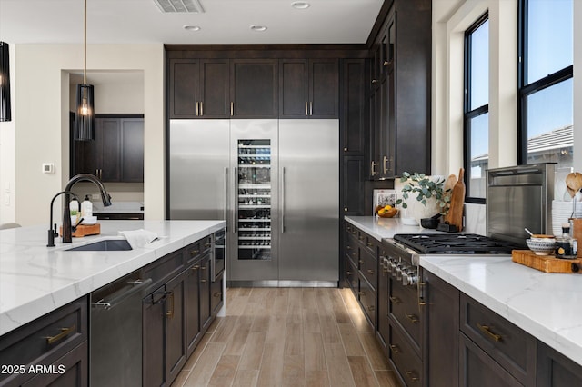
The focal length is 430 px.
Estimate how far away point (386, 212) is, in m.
4.66
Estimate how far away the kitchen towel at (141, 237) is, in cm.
229.5
